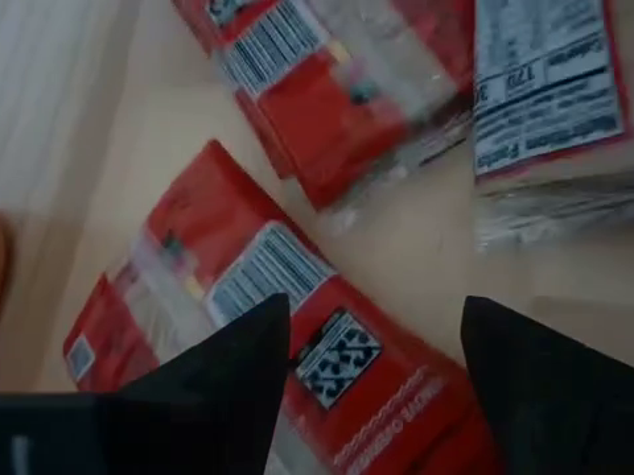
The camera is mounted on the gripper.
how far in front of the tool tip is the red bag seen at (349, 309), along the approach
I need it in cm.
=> 1.0 cm
